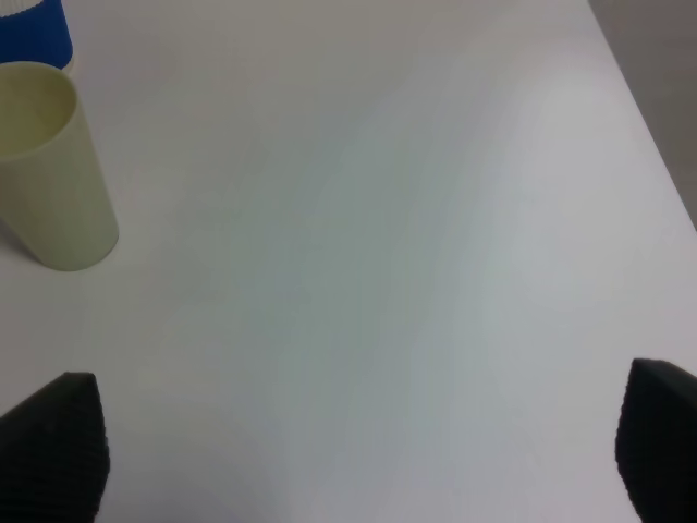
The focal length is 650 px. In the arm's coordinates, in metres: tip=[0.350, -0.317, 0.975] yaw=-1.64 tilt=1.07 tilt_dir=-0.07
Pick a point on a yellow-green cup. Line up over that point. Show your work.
Yellow-green cup: at (49, 175)
Spot straight below the gripper: below the image
Offset right in the image: about -0.149 m
Offset up in the image: about 0.189 m
Image right, in the arm's axes = (cos(yaw), sin(yaw)) = (cos(-1.64), sin(-1.64)) = (-0.069, -0.998)
Image up, in the arm's axes = (-sin(yaw), cos(yaw)) = (0.998, -0.069)
Move = offset right * image right + offset up * image up = -0.149 * (-0.069, -0.998) + 0.189 * (0.998, -0.069) = (0.199, 0.136) m
New position = tip + move = (0.350, -0.317) + (0.199, 0.136) = (0.549, -0.181) m
Distance to move = sqrt(0.199^2 + 0.136^2) = 0.241 m
Already lined up (within 0.02 m)? 0.241 >= 0.02, so no
